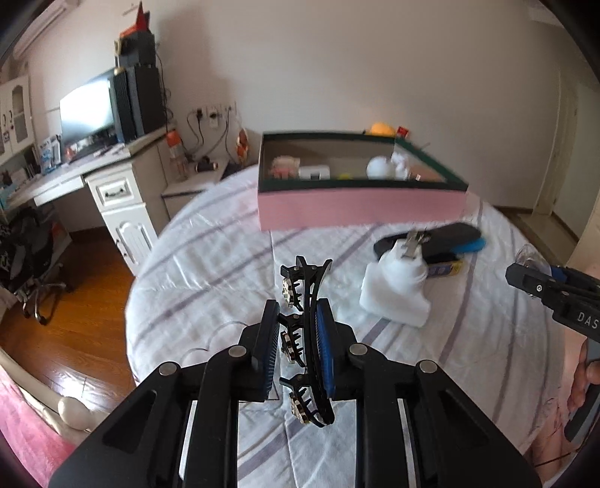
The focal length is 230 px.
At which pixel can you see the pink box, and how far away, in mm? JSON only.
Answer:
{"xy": [360, 205], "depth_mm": 245}

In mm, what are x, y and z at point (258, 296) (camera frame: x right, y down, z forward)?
(-29, 40, 182)

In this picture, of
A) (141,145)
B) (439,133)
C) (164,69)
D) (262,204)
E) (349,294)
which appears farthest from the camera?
(439,133)

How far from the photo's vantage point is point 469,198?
326 mm

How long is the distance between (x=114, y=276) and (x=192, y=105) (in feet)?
3.68

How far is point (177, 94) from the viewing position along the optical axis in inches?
38.05

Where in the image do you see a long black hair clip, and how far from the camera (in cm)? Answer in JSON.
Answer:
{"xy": [306, 285], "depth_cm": 12.2}

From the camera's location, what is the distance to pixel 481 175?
145.5 centimetres

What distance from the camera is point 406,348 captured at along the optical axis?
14.1cm

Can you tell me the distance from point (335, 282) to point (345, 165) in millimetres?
279

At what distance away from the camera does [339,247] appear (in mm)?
229

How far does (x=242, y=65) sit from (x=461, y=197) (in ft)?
4.05

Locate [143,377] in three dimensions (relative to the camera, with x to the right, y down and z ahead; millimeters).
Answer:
(-110, 95, 122)

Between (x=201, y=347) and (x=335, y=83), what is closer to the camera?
(x=201, y=347)

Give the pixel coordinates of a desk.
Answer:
(75,176)

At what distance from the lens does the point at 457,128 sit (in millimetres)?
1207

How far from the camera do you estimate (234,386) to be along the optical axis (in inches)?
2.52

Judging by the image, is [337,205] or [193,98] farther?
[193,98]

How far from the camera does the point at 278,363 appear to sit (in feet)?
0.45

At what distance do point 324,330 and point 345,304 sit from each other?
91 millimetres
